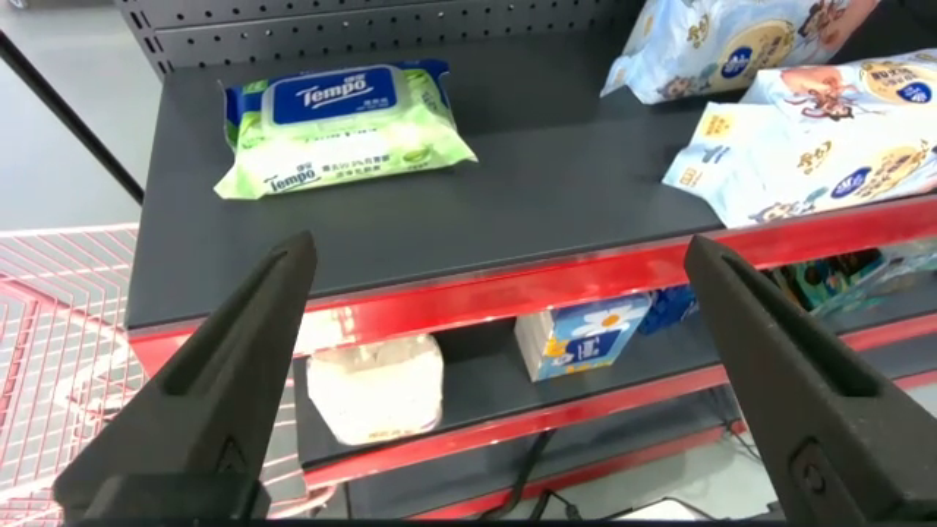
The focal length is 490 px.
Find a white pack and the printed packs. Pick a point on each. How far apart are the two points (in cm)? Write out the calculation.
White pack: at (372, 388), depth: about 58.2 cm
Printed packs: at (798, 139), depth: about 32.3 cm
Difference across the image: about 40.7 cm
Depth difference = 58.2 - 32.3 = 25.9 cm
Total distance = sqrt(difference across the image^2 + depth difference^2) = sqrt(40.7^2 + 25.9^2) = 48.2 cm
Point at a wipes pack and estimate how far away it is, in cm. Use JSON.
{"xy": [340, 125], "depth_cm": 37.0}
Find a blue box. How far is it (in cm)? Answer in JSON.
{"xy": [587, 330], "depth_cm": 63.0}
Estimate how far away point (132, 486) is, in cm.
6.2
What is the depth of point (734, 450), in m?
1.16
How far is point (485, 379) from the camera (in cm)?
75.9
